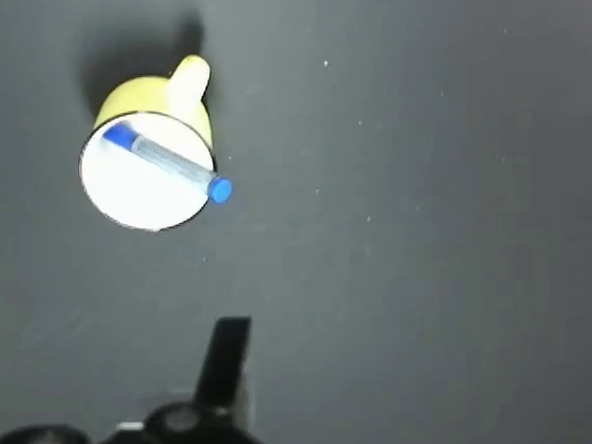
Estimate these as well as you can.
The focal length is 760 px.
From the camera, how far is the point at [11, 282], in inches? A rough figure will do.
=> approx. 27 in
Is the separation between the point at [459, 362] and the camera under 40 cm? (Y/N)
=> N
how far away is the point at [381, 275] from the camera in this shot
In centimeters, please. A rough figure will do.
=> approx. 72 cm
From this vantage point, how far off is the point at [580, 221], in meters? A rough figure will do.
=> approx. 0.71 m
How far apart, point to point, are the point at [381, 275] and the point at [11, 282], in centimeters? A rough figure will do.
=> approx. 33 cm
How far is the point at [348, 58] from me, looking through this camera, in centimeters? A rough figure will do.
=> approx. 61 cm
